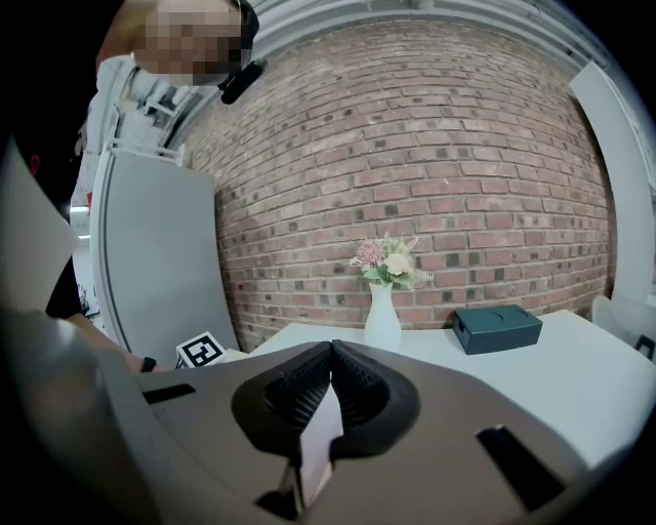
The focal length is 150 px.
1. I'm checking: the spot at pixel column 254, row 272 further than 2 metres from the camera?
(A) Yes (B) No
(B)
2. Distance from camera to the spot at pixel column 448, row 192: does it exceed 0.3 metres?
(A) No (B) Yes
(B)
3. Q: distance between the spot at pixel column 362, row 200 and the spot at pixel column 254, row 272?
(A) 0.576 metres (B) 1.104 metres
(A)
